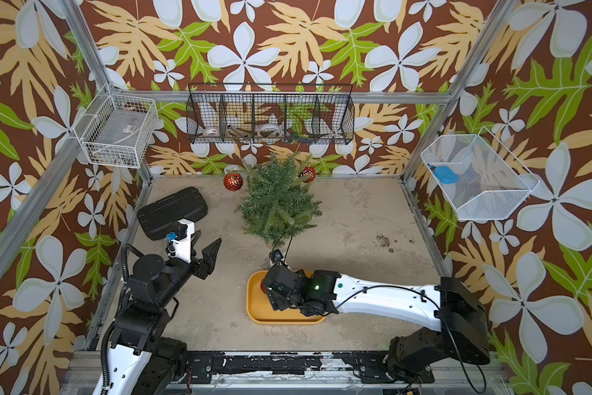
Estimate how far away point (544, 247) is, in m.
0.635
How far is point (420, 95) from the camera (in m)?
0.959
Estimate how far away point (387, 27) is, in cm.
79.9
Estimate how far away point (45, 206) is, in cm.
63.5
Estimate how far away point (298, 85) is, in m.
0.936
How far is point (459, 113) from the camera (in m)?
0.934
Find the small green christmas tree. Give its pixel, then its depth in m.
(277, 204), 0.773 m
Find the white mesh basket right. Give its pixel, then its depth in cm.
(491, 185), 79.5 cm
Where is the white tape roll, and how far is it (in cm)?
(269, 129), 100.2 cm
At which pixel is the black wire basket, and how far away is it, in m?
(222, 112), 0.981 m
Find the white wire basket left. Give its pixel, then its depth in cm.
(115, 131), 87.2 cm
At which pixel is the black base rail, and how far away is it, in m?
(217, 366), 0.765 m
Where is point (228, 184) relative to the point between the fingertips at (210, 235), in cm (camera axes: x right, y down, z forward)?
3.7, -13.5, 7.1
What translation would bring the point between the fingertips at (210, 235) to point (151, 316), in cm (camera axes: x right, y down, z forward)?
-7.9, 13.3, -17.6
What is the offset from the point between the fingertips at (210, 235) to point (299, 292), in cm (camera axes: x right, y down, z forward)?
21.4, 11.5, -9.6
